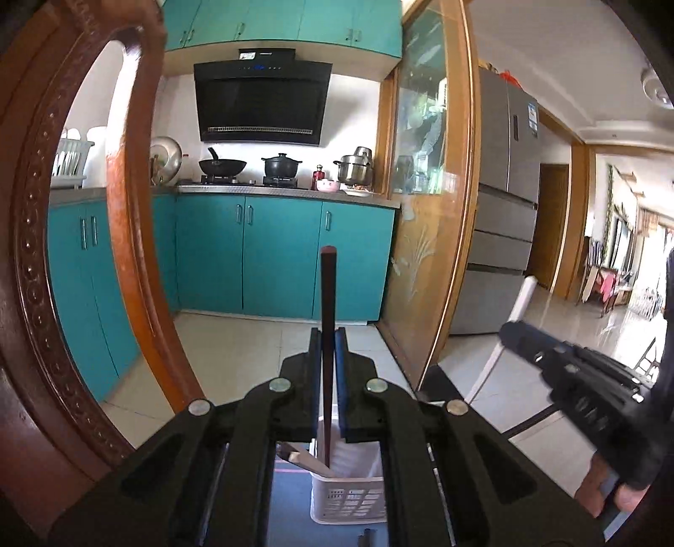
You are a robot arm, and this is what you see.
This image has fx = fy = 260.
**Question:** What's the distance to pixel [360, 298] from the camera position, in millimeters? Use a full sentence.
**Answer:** Measured from the camera, pixel [360, 298] is 1548 mm away.

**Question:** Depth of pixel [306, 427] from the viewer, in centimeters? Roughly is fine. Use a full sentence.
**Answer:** Pixel [306, 427] sits 7 cm from the camera.

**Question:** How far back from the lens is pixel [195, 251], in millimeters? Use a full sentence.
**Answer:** Measured from the camera, pixel [195, 251] is 1341 mm away.

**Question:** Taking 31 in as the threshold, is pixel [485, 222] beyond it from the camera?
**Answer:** yep

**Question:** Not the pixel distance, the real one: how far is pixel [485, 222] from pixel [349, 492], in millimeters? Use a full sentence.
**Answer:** The straight-line distance between pixel [485, 222] and pixel [349, 492] is 1561 mm.

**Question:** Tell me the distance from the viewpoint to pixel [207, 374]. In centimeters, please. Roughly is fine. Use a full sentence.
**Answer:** The distance between the lens and pixel [207, 374] is 99 cm.

